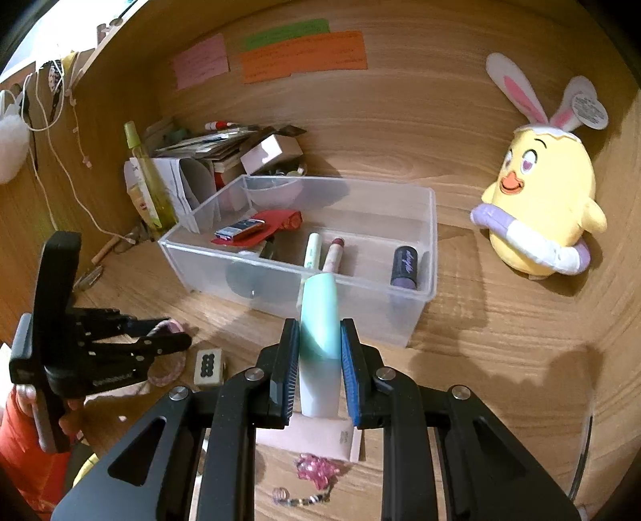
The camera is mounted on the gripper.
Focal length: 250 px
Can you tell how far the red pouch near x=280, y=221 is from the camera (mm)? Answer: Around 291 mm.
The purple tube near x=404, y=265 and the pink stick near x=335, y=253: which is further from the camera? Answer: That's the pink stick.
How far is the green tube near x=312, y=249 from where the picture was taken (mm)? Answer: 273 mm from the camera.
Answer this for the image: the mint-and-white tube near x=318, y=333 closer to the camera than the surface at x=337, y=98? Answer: Yes.
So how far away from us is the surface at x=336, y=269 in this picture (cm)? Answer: Close to 25.6 cm.
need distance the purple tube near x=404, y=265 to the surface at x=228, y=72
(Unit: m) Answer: It's about 0.431 m.
